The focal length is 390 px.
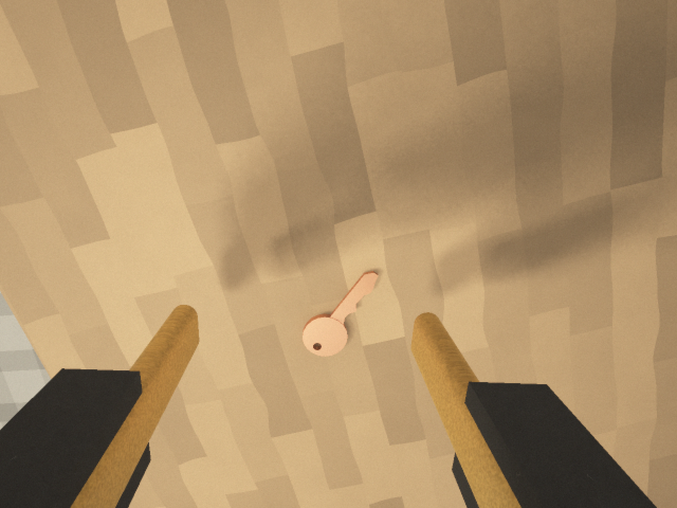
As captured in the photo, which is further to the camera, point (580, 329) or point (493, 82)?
point (580, 329)

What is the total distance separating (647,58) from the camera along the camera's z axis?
15.4 cm

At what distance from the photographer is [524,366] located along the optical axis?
19.7 centimetres

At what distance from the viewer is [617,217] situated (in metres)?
0.17

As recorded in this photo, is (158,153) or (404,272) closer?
(158,153)

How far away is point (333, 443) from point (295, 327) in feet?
0.24

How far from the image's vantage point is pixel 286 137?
0.501 feet

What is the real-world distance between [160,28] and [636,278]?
0.727 ft

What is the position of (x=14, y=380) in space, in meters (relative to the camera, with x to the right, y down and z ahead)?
(-0.161, 0.063, 0.181)

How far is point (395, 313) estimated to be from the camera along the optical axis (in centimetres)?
18.3

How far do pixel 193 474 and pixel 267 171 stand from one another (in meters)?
0.17

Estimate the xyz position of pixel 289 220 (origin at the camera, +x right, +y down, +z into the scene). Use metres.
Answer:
(-0.021, -0.014, 0.164)

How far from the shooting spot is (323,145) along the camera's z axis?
155 millimetres

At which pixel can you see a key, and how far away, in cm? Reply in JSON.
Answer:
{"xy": [333, 323], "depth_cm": 17.9}

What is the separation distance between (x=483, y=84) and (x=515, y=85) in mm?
12

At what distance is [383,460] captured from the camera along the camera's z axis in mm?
212

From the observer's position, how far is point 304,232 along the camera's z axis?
166 mm
